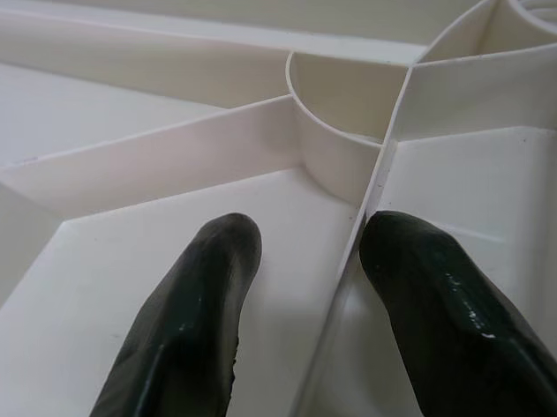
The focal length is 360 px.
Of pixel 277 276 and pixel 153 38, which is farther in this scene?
pixel 153 38

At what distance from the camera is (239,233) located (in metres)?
0.087

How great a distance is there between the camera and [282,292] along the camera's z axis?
0.369 feet

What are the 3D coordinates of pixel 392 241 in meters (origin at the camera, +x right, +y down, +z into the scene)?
(0.025, 0.007, 0.080)

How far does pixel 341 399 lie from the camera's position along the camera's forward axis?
3.38 inches

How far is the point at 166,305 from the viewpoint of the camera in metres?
0.063

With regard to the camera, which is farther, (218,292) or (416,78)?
(416,78)

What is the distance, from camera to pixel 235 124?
0.125 metres

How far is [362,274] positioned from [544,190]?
57 millimetres

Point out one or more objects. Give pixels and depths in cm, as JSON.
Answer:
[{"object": "thin rib", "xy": [365, 218], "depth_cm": 10.1}]

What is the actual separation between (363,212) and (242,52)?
83 mm

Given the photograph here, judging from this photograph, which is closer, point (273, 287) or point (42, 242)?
point (273, 287)

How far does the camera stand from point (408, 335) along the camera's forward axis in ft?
0.239

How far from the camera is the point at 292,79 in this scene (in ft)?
0.399

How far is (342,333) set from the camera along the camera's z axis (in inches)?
3.67

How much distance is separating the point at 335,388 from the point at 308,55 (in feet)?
0.322

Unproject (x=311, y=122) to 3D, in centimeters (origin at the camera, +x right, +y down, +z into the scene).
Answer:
(1.0, -2.7, 11.3)

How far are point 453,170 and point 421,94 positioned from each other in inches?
1.03
